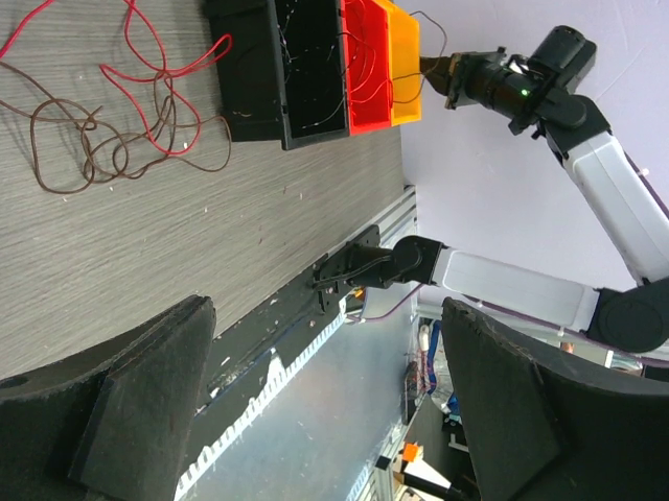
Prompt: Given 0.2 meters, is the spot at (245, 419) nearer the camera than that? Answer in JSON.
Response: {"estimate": false}

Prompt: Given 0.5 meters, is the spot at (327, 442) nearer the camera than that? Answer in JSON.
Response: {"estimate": false}

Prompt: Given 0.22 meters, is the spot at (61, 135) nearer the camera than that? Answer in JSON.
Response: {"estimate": false}

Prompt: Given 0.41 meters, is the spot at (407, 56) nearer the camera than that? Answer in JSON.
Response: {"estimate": false}

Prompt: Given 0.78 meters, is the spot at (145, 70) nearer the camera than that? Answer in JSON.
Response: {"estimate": true}

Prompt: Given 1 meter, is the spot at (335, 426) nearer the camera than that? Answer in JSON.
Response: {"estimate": true}

